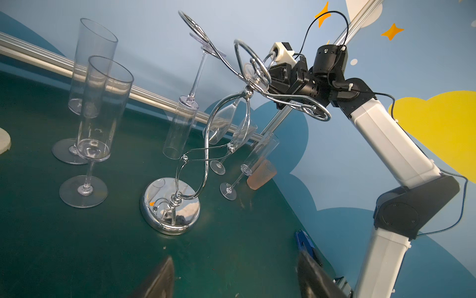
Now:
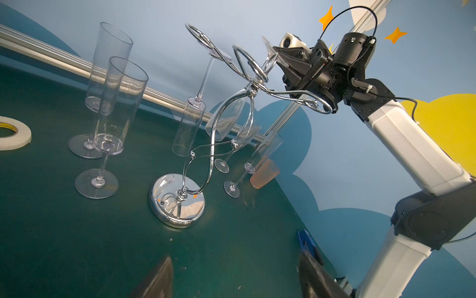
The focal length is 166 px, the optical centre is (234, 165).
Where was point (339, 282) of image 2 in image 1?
[338, 282]
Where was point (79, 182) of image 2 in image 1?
[65, 191]
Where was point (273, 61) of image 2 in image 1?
moved
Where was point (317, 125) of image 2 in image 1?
[313, 124]
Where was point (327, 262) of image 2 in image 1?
[325, 262]
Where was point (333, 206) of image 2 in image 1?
[331, 206]
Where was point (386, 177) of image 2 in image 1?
[383, 176]
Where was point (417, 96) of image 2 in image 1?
[415, 94]
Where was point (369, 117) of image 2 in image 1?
moved
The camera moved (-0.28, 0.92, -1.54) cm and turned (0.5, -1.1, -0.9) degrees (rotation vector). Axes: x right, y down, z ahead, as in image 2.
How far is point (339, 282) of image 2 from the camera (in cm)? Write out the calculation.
Same point in image 1: (338, 282)
Lens distortion: small, but non-square pixels can throw off triangulation
Depth by eye ~ 66.0 cm
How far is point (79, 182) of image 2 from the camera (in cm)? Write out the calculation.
Same point in image 1: (65, 191)
Lens distortion: small
Without the rotation = (65, 191) rotated by (-0.5, 1.1, 0.9) degrees = (71, 189)
Disparity in x = 71 - 79 = -8 px, too small to triangulate
Depth by eye ~ 31.4 cm
